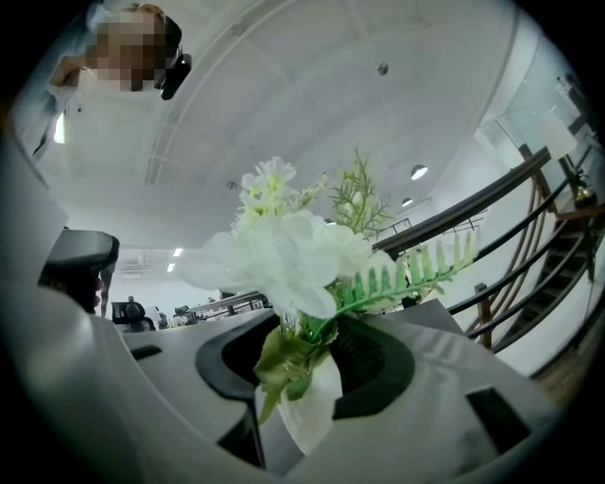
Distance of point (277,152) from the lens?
287.5 centimetres.

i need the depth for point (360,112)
234.4 centimetres.

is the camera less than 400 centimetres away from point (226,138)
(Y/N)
Y.

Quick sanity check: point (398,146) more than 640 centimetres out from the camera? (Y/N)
N.

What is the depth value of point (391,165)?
418.2 centimetres.

